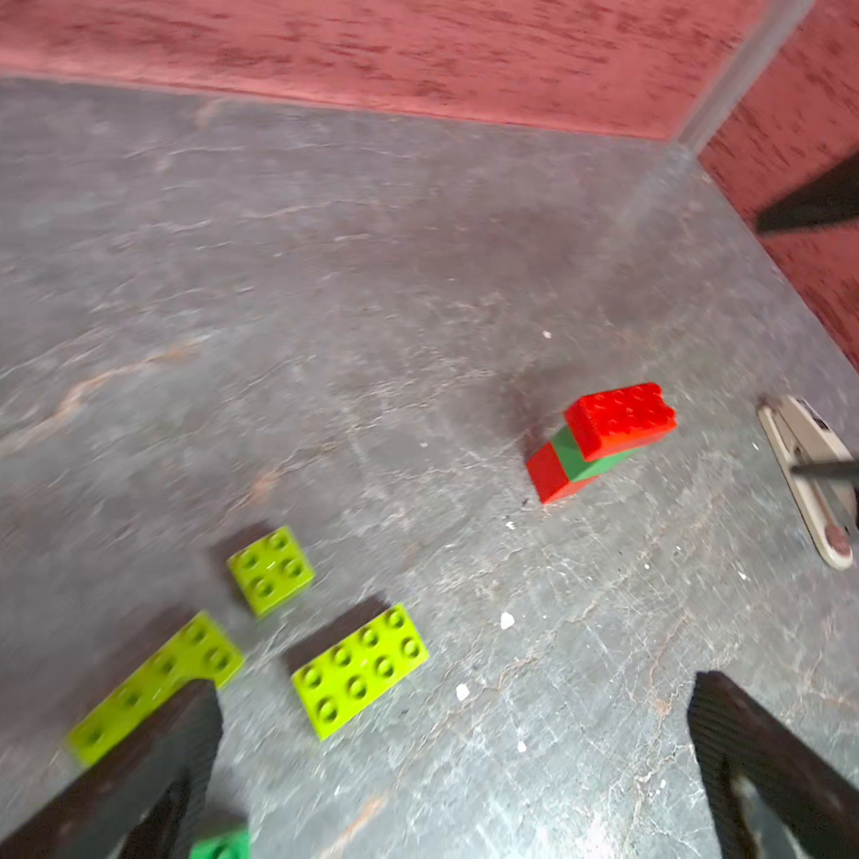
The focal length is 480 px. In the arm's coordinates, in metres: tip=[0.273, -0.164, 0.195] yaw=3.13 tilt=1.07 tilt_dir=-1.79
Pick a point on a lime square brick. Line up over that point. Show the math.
Lime square brick: at (271, 570)
Going straight down, the gripper lands at: (333, 729)
Offset right in the image ~ -0.040 m
Offset up in the image ~ 0.067 m
Image right, in the arm's axes = (cos(yaw), sin(yaw)) = (cos(3.13), sin(3.13)) = (-1.000, 0.012)
Image up, in the arm's axes = (-sin(yaw), cos(yaw)) = (-0.012, -1.000)
Move = offset right * image right + offset up * image up = -0.040 * (-1.000, 0.012) + 0.067 * (-0.012, -1.000) = (0.039, -0.067) m
New position = tip + move = (0.273, -0.164) + (0.039, -0.067) = (0.312, -0.231) m
Length of the move = sqrt(0.039**2 + (-0.067)**2) = 0.078 m
Lined up before the move (within 0.02 m)? 0.078 >= 0.02, so no
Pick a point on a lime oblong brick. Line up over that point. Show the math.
Lime oblong brick: at (200, 654)
Going straight down, the gripper lands at: (333, 729)
Offset right in the image ~ -0.064 m
Offset up in the image ~ 0.027 m
Image right, in the arm's axes = (cos(yaw), sin(yaw)) = (cos(3.13), sin(3.13)) = (-1.000, 0.012)
Image up, in the arm's axes = (-sin(yaw), cos(yaw)) = (-0.012, -1.000)
Move = offset right * image right + offset up * image up = -0.064 * (-1.000, 0.012) + 0.027 * (-0.012, -1.000) = (0.064, -0.028) m
New position = tip + move = (0.273, -0.164) + (0.064, -0.028) = (0.337, -0.192) m
Length of the move = sqrt(0.064**2 + (-0.028)**2) = 0.070 m
Lined up before the move (within 0.02 m)? 0.070 >= 0.02, so no
